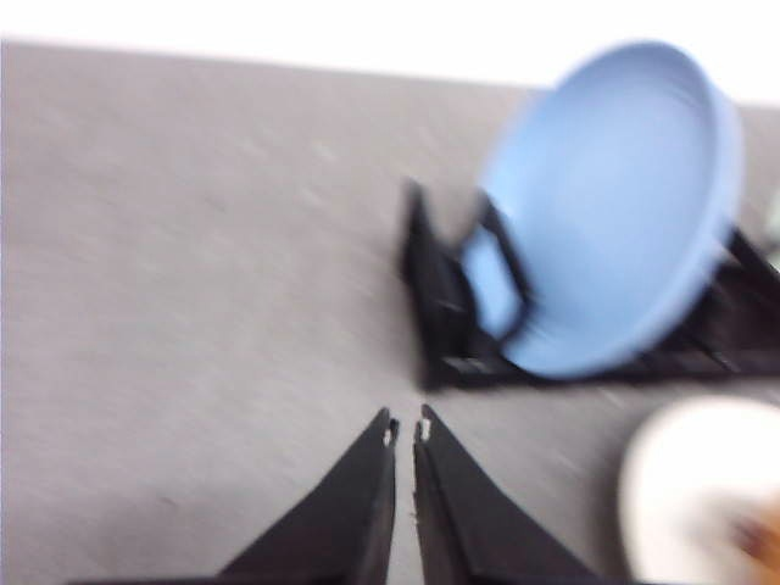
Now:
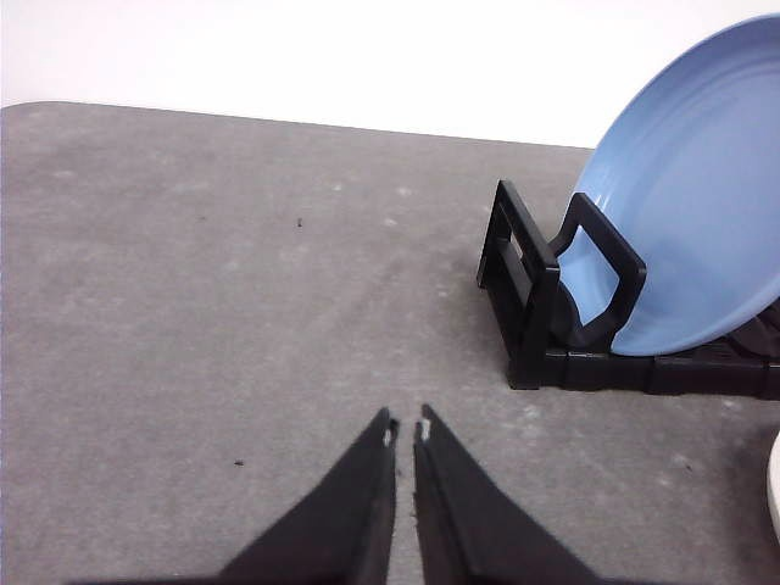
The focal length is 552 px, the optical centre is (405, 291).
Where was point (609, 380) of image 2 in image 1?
[507, 382]
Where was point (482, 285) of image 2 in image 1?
[401, 278]
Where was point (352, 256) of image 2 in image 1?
[273, 246]
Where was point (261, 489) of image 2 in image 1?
[193, 525]
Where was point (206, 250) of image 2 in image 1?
[120, 248]
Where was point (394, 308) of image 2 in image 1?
[314, 310]
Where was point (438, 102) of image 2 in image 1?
[361, 38]
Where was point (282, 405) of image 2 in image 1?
[208, 433]
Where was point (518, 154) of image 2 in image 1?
[445, 96]
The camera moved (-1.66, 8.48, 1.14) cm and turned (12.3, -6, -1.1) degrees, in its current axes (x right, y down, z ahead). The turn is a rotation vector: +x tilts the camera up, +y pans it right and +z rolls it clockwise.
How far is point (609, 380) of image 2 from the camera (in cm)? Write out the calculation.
In image 1: (507, 382)
Lens distortion: small
With the camera's turn undone = (507, 382) rotated by (-12.3, 6, 1.1) degrees = (574, 517)
Shift in y = 517 - 380 = 137 px
Pixels from centre = 517 - 291 = 226 px
Depth = (focal length * move down - pixels from centre * move ahead) / shift = (552 * 8.48 - 226 * 1.14) / 137 = (4680.96 - 257.64) / 137 = 4423.32 / 137 = 32.3 cm
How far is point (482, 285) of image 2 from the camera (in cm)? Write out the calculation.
In image 1: (401, 278)
Lens distortion: small
With the camera's turn undone = (401, 278) rotated by (-12.3, 6, 1.1) degrees = (459, 399)
Shift in y = 399 - 285 = 114 px
Pixels from centre = 399 - 291 = 108 px
Depth = (focal length * move down - pixels from centre * move ahead) / shift = (552 * 8.48 - 108 * 1.14) / 114 = (4680.96 - 123.12) / 114 = 4557.84 / 114 = 40.0 cm
